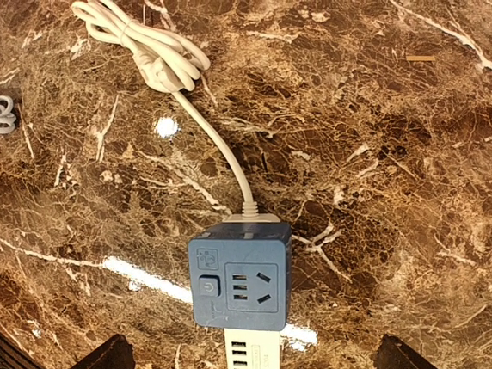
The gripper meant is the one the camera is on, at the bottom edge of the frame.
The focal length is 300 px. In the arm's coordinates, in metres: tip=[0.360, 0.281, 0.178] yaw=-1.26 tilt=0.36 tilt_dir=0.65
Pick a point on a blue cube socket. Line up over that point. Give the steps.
Blue cube socket: at (239, 260)
Going straight down, the gripper lands at: (272, 283)
Gap right in the image ≈ -0.019 m
Gap up in the image ≈ 0.013 m
Image right, in the arm's axes = (cos(yaw), sin(yaw)) = (cos(-1.26), sin(-1.26)) = (0.306, -0.952)
Image up, in the arm's axes = (-sin(yaw), cos(yaw)) = (0.952, 0.306)
Move = gap right × image right + gap up × image up = -0.019 × (0.306, -0.952) + 0.013 × (0.952, 0.306) = (0.007, 0.022) m
Goal = tip + move = (0.360, 0.281) + (0.007, 0.022) = (0.367, 0.303) m
Distance to move = √(0.007² + 0.022²) = 0.023 m
Lined up to begin with (within 0.02 m)? 0.023 ≥ 0.02, so no
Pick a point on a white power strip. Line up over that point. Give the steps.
White power strip: at (252, 350)
Going straight down, the gripper lands at: (272, 283)
Gap right in the image ≈ -0.021 m
Gap up in the image ≈ -0.091 m
Image right, in the arm's axes = (cos(yaw), sin(yaw)) = (cos(-1.26), sin(-1.26)) = (0.306, -0.952)
Image up, in the arm's axes = (-sin(yaw), cos(yaw)) = (0.952, 0.306)
Move = gap right × image right + gap up × image up = -0.021 × (0.306, -0.952) + (-0.091) × (0.952, 0.306) = (-0.093, -0.008) m
Goal = tip + move = (0.360, 0.281) + (-0.093, -0.008) = (0.267, 0.273) m
Distance to move = √((-0.093)² + (-0.008)²) = 0.093 m
Lined up to begin with (within 0.02 m)? 0.093 ≥ 0.02, so no
